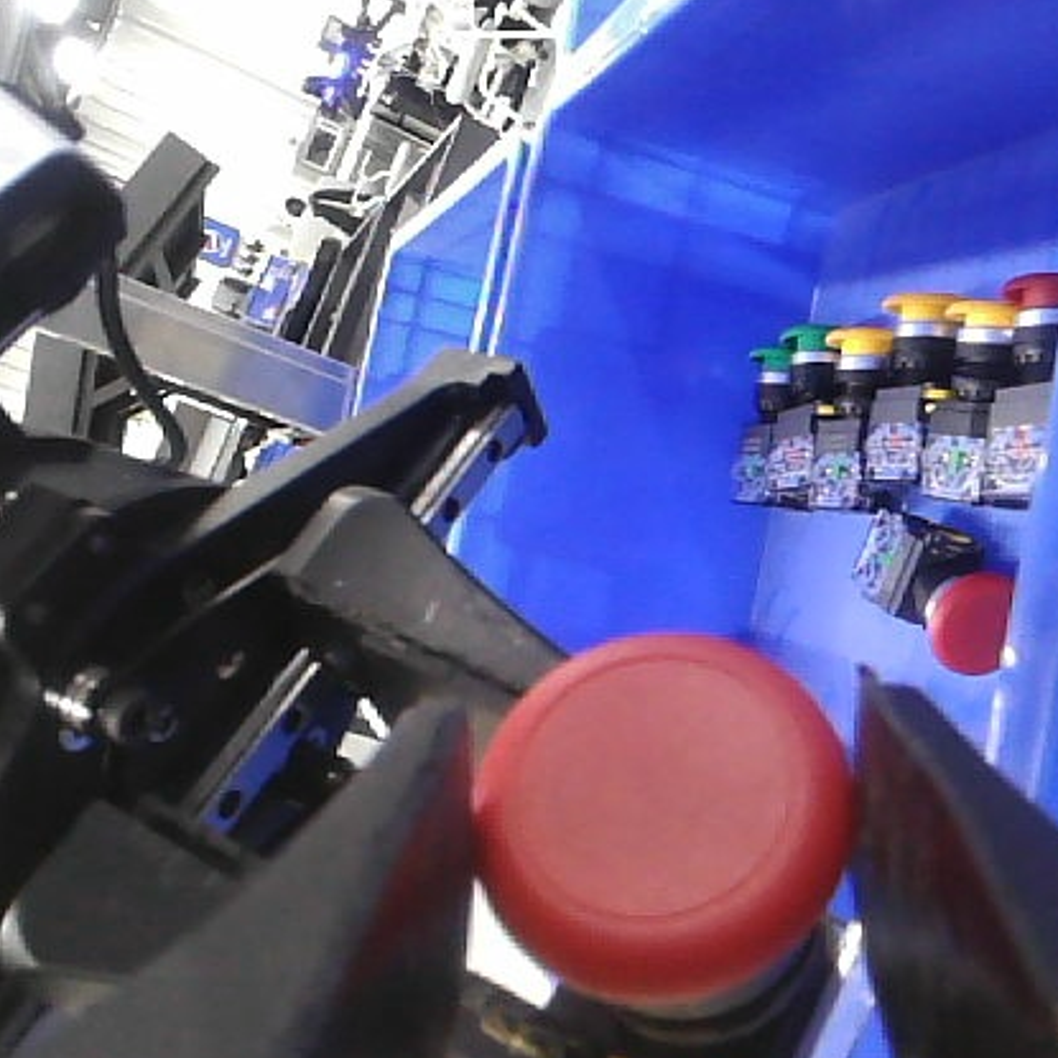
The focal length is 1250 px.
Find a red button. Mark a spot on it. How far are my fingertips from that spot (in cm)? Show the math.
Where the fingertips would meet: pixel (672, 792), depth: about 11.7 cm
Red button: pixel (661, 806), depth: about 12.3 cm
Forward = object depth - fingertip depth = 12.3 - 11.7 = 0.6 cm
Right of the fingertips: about -0.1 cm
Down from the fingertips: about 0.3 cm
Straight-line distance = sqrt(forward^2 + right^2 + down^2) = sqrt(0.6^2 + (-0.1)^2 + 0.3^2) = 0.7 cm
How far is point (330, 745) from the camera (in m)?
0.212
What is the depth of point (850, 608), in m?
0.547
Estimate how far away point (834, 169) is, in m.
0.575
